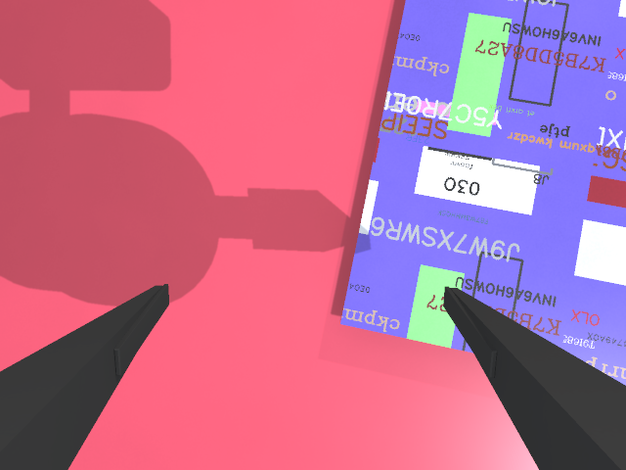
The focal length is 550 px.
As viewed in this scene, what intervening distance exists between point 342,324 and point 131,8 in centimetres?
16.5

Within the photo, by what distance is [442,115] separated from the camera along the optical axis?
21.5cm

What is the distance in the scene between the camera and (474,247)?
0.209 meters

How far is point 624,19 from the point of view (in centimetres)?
21.2

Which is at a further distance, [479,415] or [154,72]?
[154,72]

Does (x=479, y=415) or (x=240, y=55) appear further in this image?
(x=240, y=55)

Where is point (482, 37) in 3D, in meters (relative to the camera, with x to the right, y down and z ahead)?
(0.067, -0.077, 0.216)

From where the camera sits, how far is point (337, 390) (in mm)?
217

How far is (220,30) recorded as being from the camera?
0.237 meters

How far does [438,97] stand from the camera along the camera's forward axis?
0.707 feet

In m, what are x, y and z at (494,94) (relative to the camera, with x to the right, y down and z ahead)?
(0.070, -0.054, 0.214)

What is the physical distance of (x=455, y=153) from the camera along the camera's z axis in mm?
213

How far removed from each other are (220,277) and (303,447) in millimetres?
75

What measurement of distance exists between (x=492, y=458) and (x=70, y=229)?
194 mm

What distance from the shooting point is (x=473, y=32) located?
0.711 feet

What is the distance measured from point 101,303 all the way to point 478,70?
180 millimetres

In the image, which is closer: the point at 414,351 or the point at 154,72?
the point at 414,351
